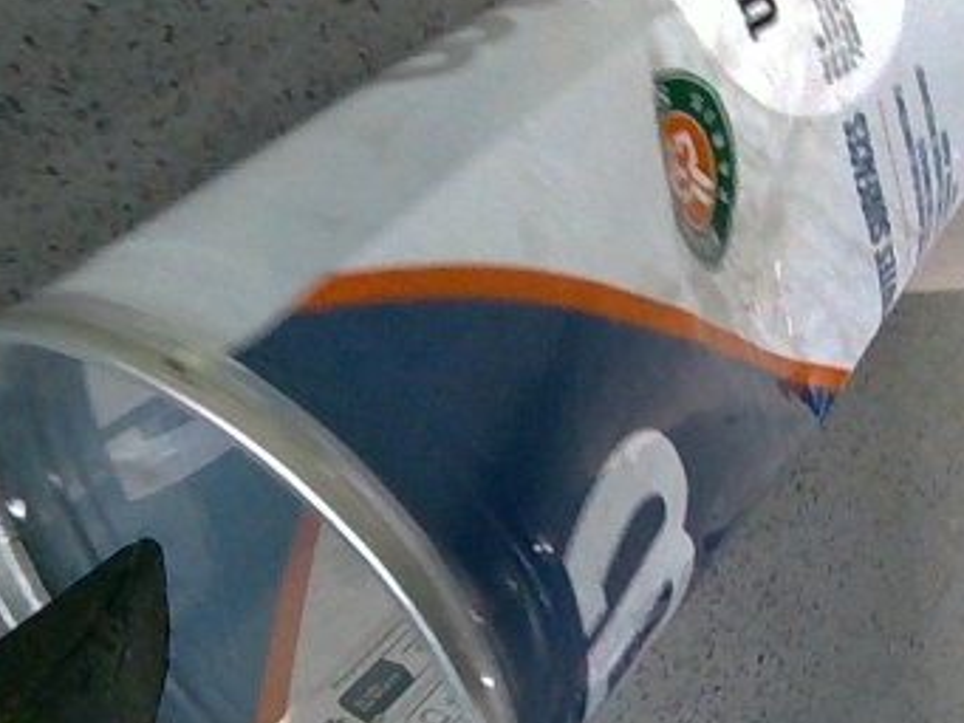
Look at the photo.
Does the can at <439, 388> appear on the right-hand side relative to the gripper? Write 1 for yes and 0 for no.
0
